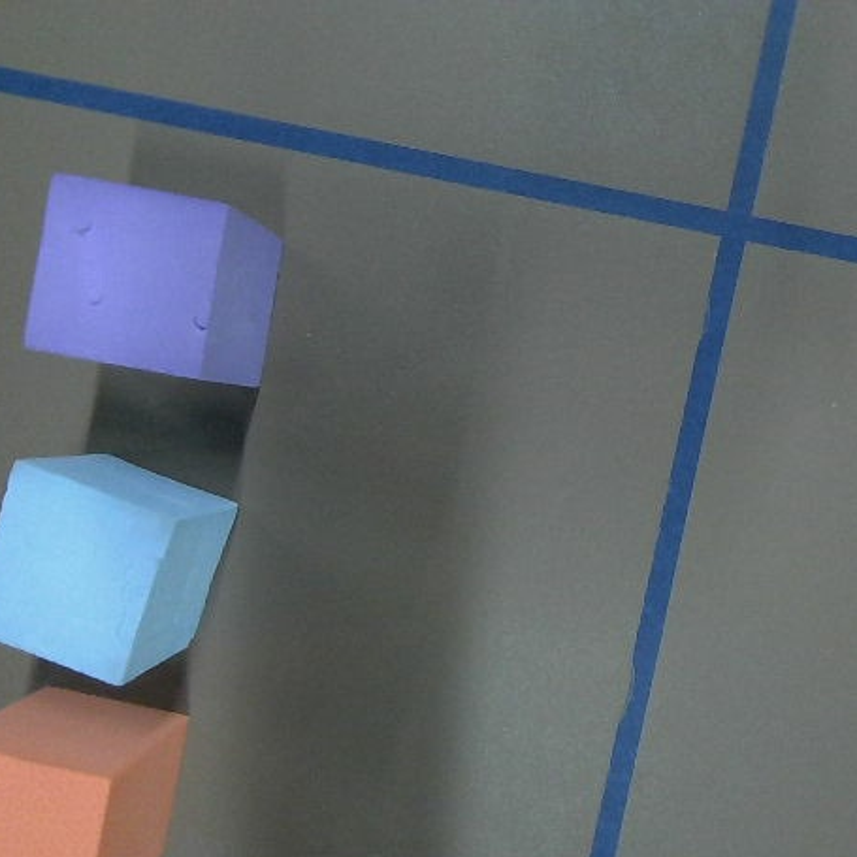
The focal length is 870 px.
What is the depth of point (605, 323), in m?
0.350
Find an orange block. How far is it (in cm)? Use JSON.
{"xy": [61, 782], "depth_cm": 28.2}
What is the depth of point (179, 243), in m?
0.290
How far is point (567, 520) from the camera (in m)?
0.353
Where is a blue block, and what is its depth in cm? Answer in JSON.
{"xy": [98, 569], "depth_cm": 28.6}
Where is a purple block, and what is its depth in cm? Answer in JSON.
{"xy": [153, 281], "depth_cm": 29.0}
